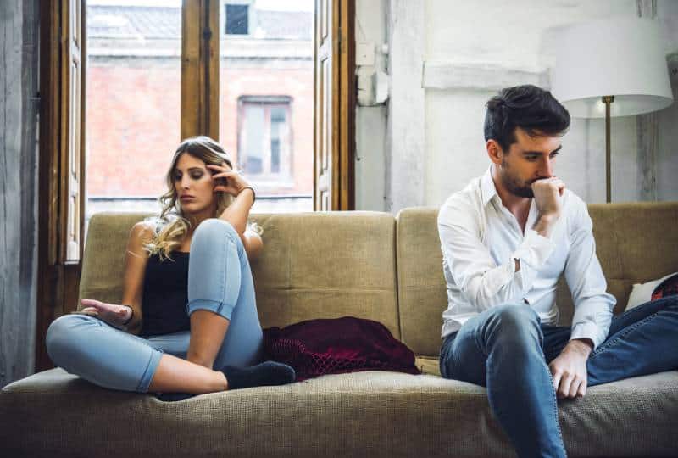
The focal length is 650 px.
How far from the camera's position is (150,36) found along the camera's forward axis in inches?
406

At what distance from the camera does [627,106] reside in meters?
2.84

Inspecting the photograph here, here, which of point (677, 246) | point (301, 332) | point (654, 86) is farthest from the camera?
point (654, 86)

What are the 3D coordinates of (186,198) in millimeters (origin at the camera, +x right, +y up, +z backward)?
(-481, 95, -2049)

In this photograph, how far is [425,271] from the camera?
212 cm

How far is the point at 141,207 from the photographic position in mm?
10203

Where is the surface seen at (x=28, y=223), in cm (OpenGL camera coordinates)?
(-132, 2, -275)

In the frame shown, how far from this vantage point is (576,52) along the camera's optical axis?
260cm

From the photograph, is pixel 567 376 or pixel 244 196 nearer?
pixel 567 376

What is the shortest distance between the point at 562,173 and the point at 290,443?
2.08 metres

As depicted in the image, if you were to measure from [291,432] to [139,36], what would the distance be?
10221mm

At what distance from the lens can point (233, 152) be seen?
36.6ft

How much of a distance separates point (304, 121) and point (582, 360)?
31.4 ft

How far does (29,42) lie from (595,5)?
254 centimetres

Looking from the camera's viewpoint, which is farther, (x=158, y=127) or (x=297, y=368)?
(x=158, y=127)

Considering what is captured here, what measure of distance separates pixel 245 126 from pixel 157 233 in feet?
29.6

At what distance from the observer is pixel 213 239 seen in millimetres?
1612

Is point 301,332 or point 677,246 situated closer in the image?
point 301,332

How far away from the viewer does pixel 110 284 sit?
2090 mm

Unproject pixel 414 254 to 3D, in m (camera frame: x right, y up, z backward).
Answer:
(0.25, -0.09, -2.15)

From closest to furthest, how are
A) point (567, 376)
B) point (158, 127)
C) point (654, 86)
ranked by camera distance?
point (567, 376)
point (654, 86)
point (158, 127)

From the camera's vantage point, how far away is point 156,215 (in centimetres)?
219

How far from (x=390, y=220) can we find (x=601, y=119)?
55.7 inches
